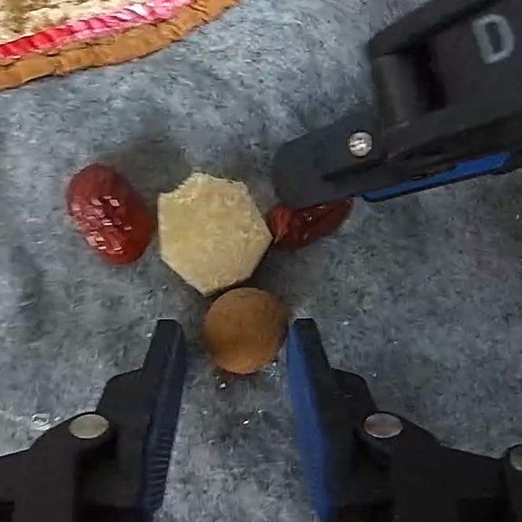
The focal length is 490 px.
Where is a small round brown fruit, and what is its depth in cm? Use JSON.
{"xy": [242, 339], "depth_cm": 11.8}
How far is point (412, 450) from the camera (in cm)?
7.0
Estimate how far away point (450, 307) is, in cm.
13.6
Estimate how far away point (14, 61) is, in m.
0.147
